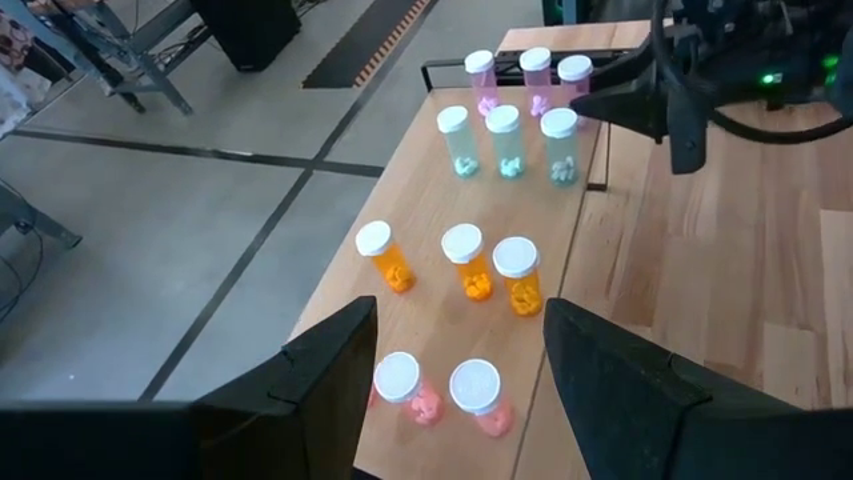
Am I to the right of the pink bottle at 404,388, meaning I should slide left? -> yes
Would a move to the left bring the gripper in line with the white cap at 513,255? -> no
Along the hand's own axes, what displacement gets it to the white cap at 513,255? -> 4.1 cm right, 4.1 cm down, 14.8 cm forward
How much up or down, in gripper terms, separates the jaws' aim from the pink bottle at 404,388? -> 9.8 cm down
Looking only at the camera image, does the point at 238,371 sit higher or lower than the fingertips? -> lower
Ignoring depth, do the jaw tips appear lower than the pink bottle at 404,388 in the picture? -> no
